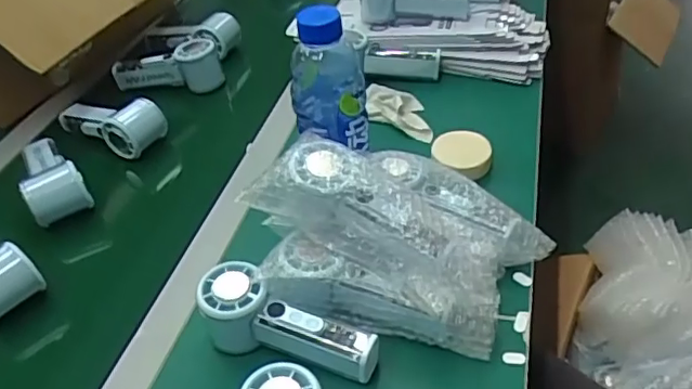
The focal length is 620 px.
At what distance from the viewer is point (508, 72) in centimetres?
79.1

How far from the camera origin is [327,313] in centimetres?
52.0

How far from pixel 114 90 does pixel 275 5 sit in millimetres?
372

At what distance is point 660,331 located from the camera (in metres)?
0.815

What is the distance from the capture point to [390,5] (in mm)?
850

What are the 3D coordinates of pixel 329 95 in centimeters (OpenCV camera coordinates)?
(-1.6, -9.7, 60.9)

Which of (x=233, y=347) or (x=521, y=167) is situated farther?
(x=521, y=167)

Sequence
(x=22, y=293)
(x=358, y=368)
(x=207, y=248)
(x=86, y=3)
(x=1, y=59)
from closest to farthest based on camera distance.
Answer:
(x=358, y=368) → (x=22, y=293) → (x=207, y=248) → (x=1, y=59) → (x=86, y=3)

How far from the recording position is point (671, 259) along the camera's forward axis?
0.851 metres

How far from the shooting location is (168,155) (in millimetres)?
802

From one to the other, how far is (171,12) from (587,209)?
4.560ft

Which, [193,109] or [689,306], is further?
[193,109]

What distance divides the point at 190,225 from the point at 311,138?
52.9 cm

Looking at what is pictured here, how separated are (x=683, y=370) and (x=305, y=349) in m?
0.483

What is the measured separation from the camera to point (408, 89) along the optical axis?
80.7 cm

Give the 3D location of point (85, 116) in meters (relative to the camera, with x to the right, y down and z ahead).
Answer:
(-0.333, -0.100, 0.790)

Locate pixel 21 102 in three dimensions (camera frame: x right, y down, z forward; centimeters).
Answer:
(-41.6, -11.8, 79.3)

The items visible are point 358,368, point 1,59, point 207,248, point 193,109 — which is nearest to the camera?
point 358,368

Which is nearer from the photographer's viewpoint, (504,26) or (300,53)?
(300,53)

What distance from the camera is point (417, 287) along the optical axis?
488mm

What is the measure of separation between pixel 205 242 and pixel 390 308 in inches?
9.94

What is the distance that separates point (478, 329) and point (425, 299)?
0.052m

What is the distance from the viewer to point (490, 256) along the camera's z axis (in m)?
0.500
